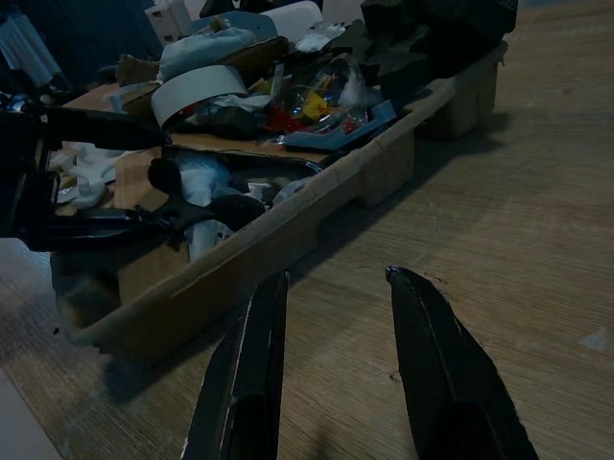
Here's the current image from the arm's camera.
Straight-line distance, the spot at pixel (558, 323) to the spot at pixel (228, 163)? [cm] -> 20.0cm.
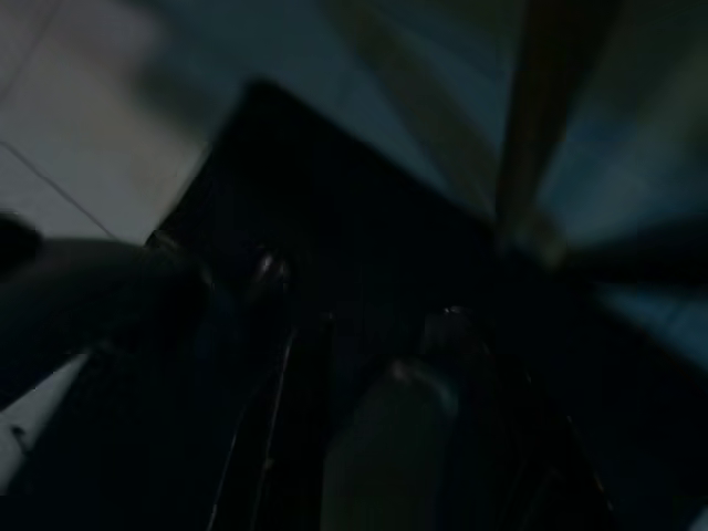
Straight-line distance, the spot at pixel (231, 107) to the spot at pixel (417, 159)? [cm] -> 35.0cm.
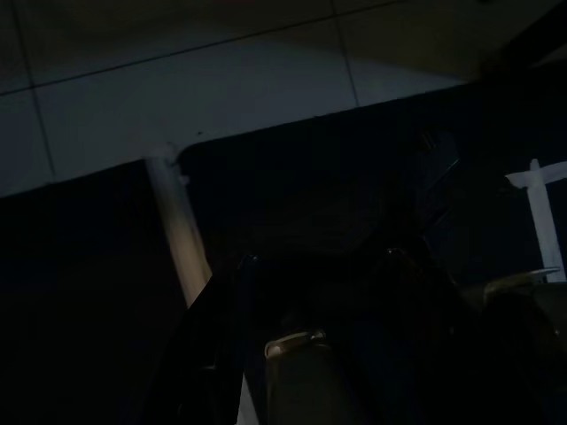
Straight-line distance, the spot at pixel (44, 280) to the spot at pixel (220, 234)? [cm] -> 34.4cm.
